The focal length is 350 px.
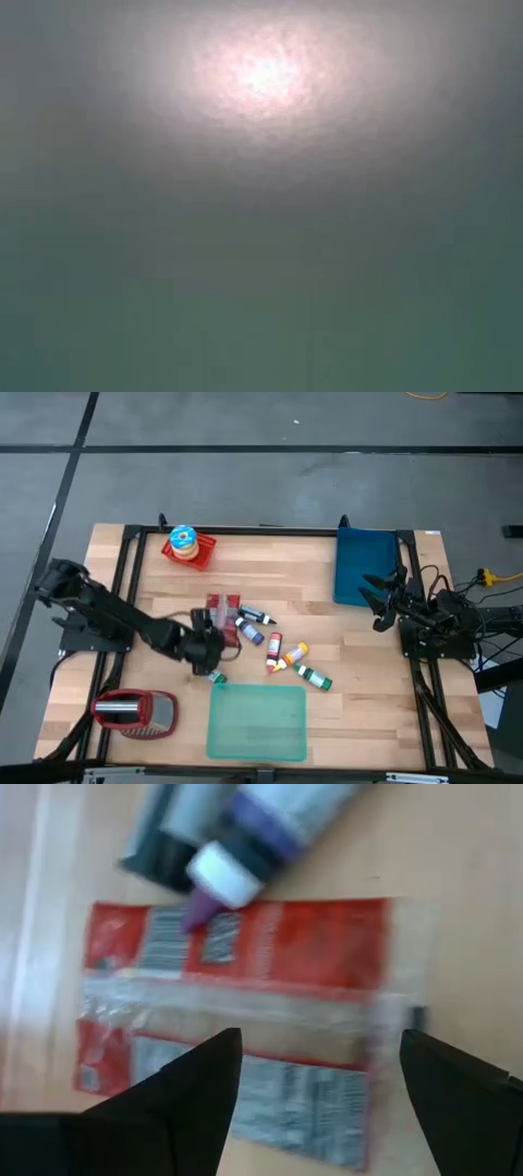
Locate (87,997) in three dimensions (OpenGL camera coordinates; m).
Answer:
(-0.103, -0.011, -0.216)

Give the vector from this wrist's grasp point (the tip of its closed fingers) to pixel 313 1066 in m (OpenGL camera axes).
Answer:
(0.004, -0.016, -0.038)

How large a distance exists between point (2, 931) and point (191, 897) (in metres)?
0.18

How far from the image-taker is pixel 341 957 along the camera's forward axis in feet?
0.48

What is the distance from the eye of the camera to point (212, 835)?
14.8 centimetres

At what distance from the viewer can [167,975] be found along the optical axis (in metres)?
0.19

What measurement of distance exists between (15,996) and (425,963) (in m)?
0.26

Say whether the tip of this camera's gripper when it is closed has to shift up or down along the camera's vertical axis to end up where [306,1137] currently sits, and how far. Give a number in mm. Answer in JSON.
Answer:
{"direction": "down", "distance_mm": 45}

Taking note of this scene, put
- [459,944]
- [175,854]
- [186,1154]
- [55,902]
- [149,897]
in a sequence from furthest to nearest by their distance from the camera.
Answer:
[55,902] → [149,897] → [175,854] → [459,944] → [186,1154]

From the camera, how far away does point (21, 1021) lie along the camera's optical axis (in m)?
0.24

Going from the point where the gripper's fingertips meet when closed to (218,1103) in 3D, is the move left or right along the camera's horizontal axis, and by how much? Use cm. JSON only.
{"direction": "left", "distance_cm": 2.8}

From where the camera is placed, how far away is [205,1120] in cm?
7.5

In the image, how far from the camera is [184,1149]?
0.216 ft

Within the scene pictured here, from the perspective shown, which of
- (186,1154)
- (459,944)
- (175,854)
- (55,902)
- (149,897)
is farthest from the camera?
(55,902)

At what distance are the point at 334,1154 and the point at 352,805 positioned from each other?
14.8 cm

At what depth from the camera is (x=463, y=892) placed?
12.9 centimetres

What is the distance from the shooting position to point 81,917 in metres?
0.23

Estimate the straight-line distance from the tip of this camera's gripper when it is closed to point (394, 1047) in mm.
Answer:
43

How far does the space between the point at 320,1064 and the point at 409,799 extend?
11.7 centimetres

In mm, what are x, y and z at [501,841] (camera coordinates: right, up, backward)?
(90, 52, -125)

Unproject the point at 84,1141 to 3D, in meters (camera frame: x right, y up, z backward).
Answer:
(-0.019, -0.017, -0.039)

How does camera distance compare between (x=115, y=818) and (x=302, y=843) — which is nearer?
(x=302, y=843)

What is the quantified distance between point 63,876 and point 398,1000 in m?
0.22

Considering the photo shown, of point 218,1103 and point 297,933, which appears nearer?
point 218,1103

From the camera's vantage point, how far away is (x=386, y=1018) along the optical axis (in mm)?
137

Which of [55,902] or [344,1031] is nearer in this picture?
[344,1031]

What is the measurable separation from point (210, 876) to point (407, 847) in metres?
0.08
